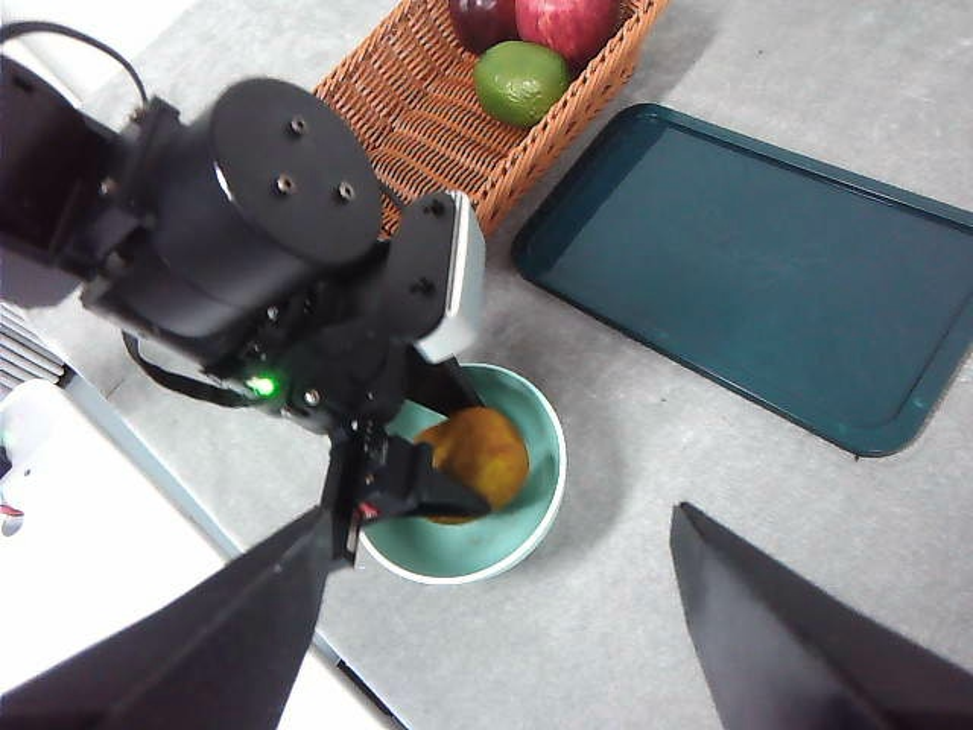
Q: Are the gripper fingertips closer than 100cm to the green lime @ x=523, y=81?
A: yes
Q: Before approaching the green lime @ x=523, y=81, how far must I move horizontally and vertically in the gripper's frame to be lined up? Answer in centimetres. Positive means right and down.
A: (1.7, -8.1)
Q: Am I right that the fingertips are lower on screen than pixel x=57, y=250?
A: yes
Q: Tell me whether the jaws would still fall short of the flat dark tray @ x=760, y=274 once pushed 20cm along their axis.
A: yes
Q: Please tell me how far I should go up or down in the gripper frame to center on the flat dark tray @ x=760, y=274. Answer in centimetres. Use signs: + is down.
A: 2.9
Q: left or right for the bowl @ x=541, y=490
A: right
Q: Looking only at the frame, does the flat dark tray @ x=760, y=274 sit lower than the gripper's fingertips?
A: no
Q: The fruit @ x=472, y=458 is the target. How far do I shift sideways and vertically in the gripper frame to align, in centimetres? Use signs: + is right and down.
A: (-1.4, 9.7)
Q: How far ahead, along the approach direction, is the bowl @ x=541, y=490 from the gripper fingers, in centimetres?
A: 21.0
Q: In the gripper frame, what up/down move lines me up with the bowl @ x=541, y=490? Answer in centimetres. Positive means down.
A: 12.3
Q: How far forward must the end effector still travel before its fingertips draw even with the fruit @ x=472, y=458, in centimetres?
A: 19.9
